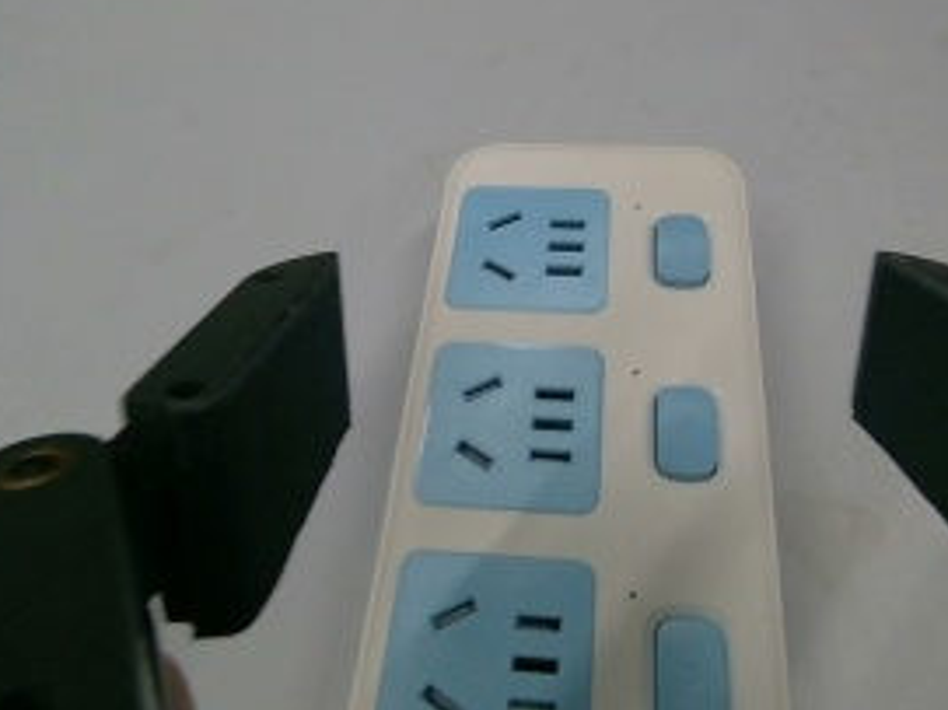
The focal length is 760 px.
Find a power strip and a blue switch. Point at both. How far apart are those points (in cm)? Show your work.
Power strip: pixel (578, 578), depth ≈ 13.0 cm
Blue switch: pixel (680, 232), depth ≈ 16.5 cm
Difference in the image plane ≈ 6.6 cm
Depth difference = 16.5 - 13.0 = 3.5 cm
Distance = √(difference in the image plane² + depth difference²) = √(6.6² + 3.5²) = 7.5 cm
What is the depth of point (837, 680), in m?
0.143
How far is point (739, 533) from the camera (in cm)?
13.3
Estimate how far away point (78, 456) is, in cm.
7.0
